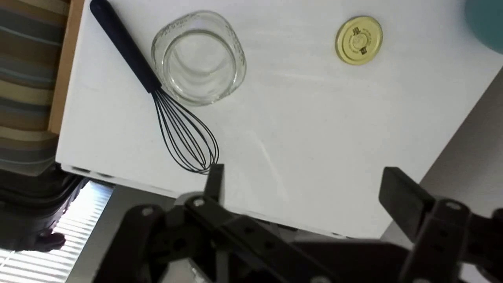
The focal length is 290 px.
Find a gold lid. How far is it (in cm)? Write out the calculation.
Location: (358, 38)
Edge pixels: (358, 16), (358, 64)
Apparent size = 64 - 16 = 48 px
Real size ≈ 6.3 cm
Depth = focal length · real size / apparent size = 290 · 6.3 / 48 = 38.1 cm
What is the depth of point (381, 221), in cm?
55.2
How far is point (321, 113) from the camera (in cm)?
44.7
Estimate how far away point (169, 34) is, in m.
0.372
